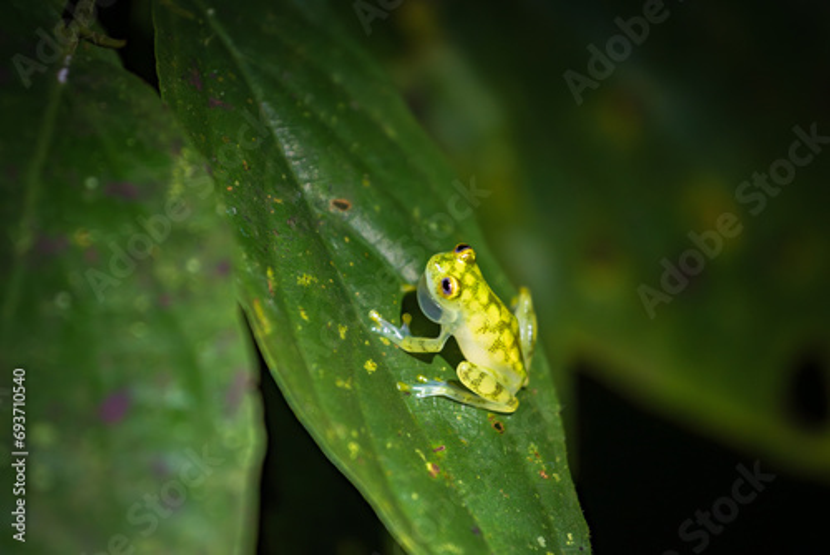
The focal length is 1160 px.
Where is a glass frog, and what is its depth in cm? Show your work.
Pixel: (472, 333)
Opposite edges: (427, 263), (517, 406)
Size in pixels = √((517 − 427)² + (406 − 263)²) = 169 px
Physical size ≈ 2.3 cm
Distance = focal length × physical size ÷ size in pixels = 1160 × 2.3 ÷ 169 = 15.8 cm
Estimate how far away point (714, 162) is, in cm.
18.4
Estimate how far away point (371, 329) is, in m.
0.13
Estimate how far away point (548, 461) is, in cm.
13.5
